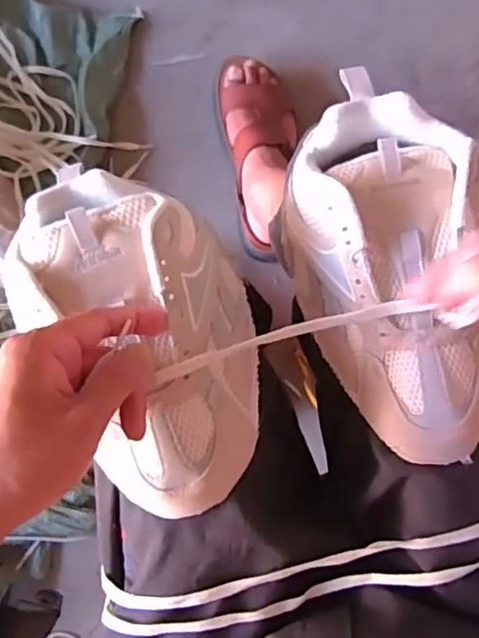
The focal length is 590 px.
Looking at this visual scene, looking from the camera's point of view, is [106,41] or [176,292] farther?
[106,41]

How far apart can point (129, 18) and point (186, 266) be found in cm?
64.9

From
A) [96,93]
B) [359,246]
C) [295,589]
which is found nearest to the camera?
[359,246]

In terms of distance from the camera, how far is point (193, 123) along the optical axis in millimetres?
898

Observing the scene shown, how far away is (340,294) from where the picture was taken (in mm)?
382

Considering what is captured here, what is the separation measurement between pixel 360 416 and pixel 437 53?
0.684 m

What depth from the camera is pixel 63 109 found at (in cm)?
89.0

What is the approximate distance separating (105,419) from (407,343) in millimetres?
188

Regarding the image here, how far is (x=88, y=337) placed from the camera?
334 millimetres

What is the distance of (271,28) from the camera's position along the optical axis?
0.897 metres

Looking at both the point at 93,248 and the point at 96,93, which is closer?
the point at 93,248

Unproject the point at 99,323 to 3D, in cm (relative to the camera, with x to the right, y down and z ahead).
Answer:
(-7.8, 0.3, 33.8)

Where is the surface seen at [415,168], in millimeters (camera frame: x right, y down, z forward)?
(110, -93, 370)

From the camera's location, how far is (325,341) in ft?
1.356

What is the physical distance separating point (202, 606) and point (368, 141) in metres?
0.330

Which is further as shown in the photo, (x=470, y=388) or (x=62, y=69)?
(x=62, y=69)

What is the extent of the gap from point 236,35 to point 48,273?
682 mm

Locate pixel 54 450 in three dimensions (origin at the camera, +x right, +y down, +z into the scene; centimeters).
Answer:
(-8.9, 6.5, 29.0)

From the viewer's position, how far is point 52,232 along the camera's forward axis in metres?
0.367

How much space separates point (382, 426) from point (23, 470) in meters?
0.225

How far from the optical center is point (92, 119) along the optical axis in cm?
85.8

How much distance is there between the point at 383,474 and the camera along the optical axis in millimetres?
391

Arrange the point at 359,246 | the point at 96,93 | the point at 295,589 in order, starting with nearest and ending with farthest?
the point at 359,246 < the point at 295,589 < the point at 96,93
